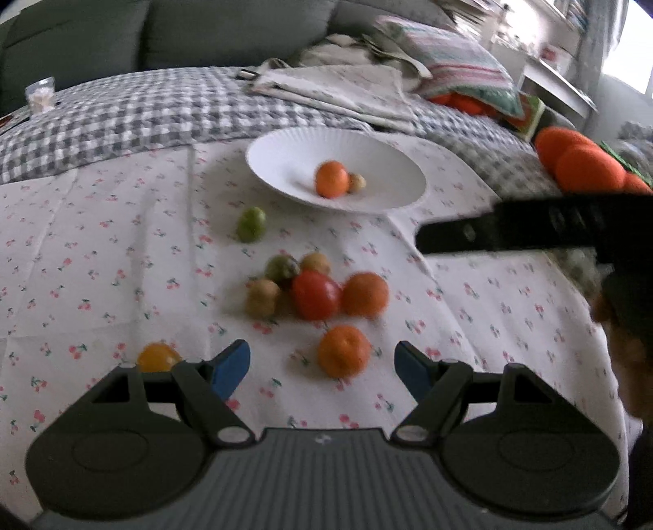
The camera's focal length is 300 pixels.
<question>Let's figure out how wide the green fruit at (250,230) is. Reply in plain English.</question>
<answer>2.5 cm</answer>
<question>Tell me the width of the orange fruit at (343,350) in the real world. Reply in plain English.</question>
<answer>Around 3.5 cm across.</answer>
<question>Is the green fruit at (250,230) nearer to the camera than the white ribbed bowl, or the other way round? Reply in plain English.</question>
<answer>The green fruit is in front.</answer>
